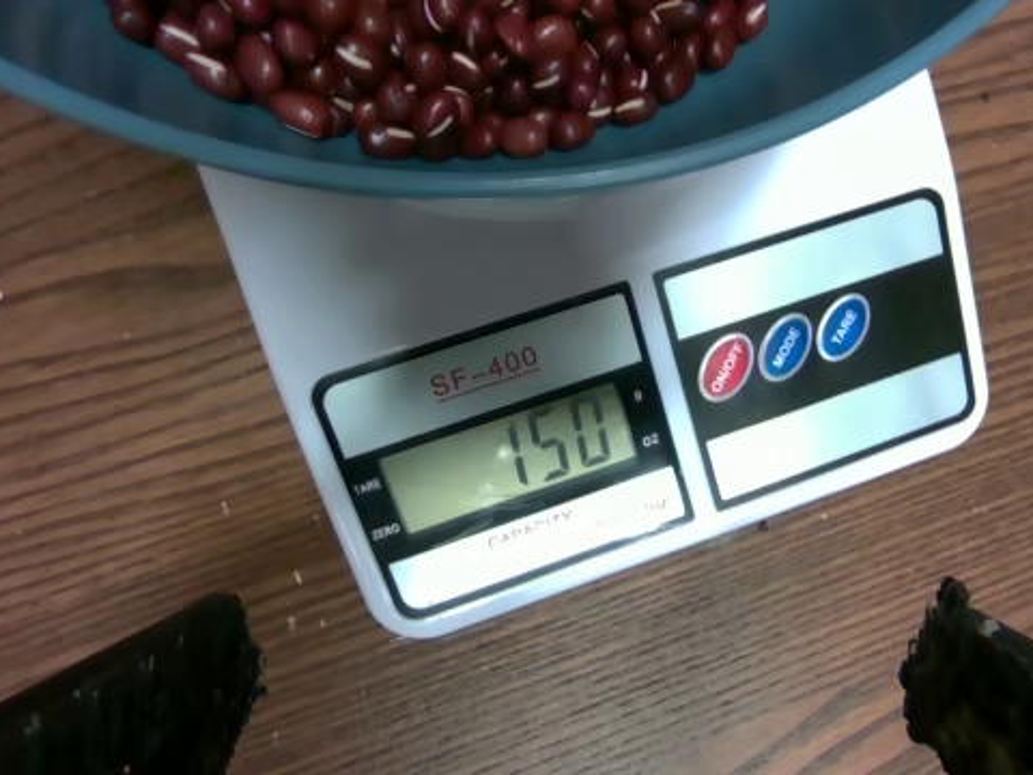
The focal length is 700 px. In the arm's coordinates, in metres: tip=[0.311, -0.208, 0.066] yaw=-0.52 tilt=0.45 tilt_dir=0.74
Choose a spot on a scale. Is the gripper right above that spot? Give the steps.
Scale: pixel (592, 373)
Spot straight below the gripper: (555, 534)
Offset right in the image ≈ 0.007 m
Offset up in the image ≈ 0.035 m
Image right, in the arm's axes = (cos(yaw), sin(yaw)) = (cos(-0.52), sin(-0.52)) = (0.868, -0.497)
Image up, in the arm's axes = (-sin(yaw), cos(yaw)) = (0.497, 0.868)
Move = offset right × image right + offset up × image up = 0.007 × (0.868, -0.497) + 0.035 × (0.497, 0.868) = (0.023, 0.027) m
Target = tip + move = (0.311, -0.208) + (0.023, 0.027) = (0.334, -0.181) m
Length of the move = √(0.023² + 0.027²) = 0.035 m
Lined up (within 0.02 m)? 0.035 ≥ 0.02, so no
